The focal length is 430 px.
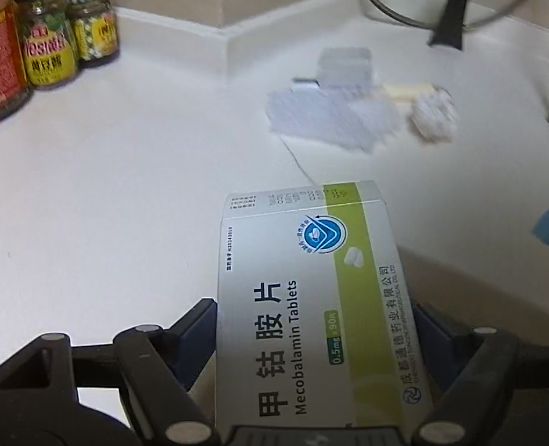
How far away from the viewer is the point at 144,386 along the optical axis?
0.253 ft

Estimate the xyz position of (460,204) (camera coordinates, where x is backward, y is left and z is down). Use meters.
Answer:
(-0.321, -0.147, -0.014)

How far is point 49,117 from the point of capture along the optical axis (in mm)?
406

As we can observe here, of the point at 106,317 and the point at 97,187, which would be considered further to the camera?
the point at 97,187

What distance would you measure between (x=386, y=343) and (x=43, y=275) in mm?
229

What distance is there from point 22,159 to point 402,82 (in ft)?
1.40

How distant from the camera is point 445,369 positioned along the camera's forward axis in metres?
0.11

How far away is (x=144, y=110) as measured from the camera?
41.3cm

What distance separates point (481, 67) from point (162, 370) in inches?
24.57

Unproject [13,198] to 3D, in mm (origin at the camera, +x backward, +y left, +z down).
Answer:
(-312, 218, -17)

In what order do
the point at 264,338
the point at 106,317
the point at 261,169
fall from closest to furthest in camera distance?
the point at 264,338 < the point at 106,317 < the point at 261,169

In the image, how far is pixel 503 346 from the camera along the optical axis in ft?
0.28

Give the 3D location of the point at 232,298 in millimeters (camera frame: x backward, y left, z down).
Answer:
(-151, 15, 27)

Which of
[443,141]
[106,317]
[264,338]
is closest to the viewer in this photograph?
[264,338]

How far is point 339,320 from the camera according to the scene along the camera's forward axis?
0.14 metres

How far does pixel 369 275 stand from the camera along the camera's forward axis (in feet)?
0.49

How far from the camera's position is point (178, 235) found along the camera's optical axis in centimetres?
29.0

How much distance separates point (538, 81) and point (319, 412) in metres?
0.63

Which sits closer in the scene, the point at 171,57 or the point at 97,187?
the point at 97,187

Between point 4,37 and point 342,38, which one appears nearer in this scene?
point 4,37

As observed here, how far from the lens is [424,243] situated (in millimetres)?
289

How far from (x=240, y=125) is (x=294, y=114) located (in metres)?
0.05

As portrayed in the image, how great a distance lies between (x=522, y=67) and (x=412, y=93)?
0.978 feet
